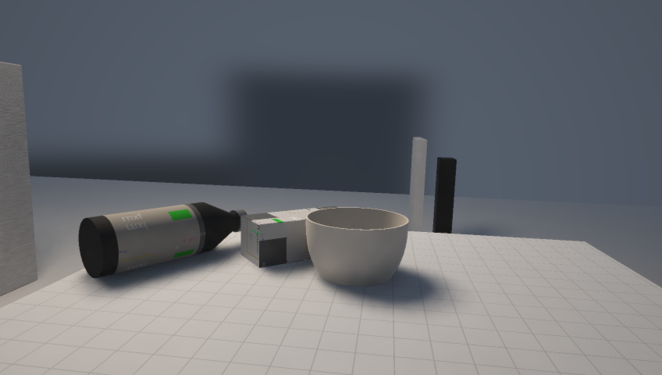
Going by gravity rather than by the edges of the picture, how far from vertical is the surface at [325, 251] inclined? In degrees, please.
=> 8°
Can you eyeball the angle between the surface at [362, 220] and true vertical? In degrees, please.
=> 3°
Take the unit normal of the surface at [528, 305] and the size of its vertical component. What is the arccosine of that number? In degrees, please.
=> 0°
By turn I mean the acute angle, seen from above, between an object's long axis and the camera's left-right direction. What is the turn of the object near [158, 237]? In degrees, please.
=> 49°
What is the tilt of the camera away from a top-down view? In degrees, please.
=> 81°
